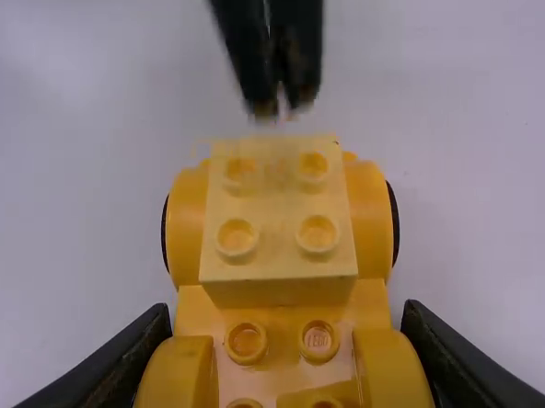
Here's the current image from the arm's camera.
The separation between the fingertips and the glossy yellow taxi at (277, 335) measures 0.6in.
